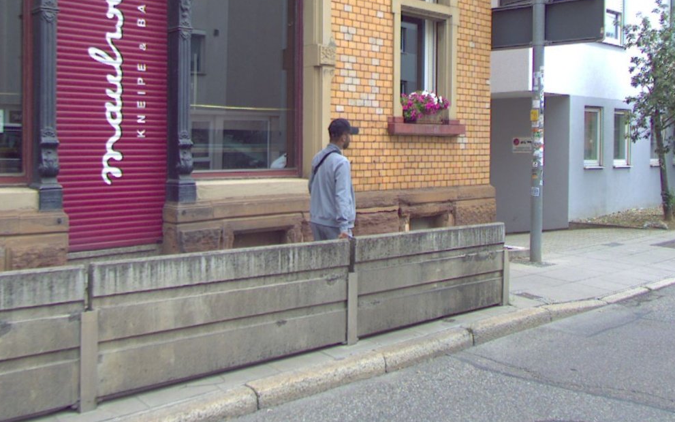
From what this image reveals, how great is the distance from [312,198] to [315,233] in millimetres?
310

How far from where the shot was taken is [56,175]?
5.46 m

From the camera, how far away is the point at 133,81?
5877 mm

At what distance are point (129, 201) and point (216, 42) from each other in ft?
21.4

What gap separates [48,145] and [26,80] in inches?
22.1

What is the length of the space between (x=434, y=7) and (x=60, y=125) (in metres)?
4.98

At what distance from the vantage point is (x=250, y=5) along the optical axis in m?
11.3

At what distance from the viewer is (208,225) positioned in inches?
244

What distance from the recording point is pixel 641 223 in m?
15.3

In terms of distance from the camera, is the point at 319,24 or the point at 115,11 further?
the point at 319,24

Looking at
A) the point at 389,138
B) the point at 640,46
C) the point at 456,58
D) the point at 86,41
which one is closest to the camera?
the point at 86,41

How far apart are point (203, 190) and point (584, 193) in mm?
11779

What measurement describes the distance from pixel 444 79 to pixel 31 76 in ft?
17.5

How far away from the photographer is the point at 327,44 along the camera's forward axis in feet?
23.5

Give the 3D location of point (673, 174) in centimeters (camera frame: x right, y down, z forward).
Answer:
(904, -101, 1933)

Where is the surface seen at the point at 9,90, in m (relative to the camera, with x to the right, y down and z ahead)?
(-2.72, -0.96, 5.31)

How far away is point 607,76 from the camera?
16.4 meters

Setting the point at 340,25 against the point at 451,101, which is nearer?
the point at 340,25

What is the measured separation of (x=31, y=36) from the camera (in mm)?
5202

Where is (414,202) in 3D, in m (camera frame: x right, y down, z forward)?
(0.92, -0.11, 8.40)

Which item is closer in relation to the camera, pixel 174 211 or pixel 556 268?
pixel 174 211

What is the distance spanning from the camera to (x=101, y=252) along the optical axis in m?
5.78

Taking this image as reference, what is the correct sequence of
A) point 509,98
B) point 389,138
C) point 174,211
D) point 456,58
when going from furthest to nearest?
point 509,98, point 456,58, point 389,138, point 174,211
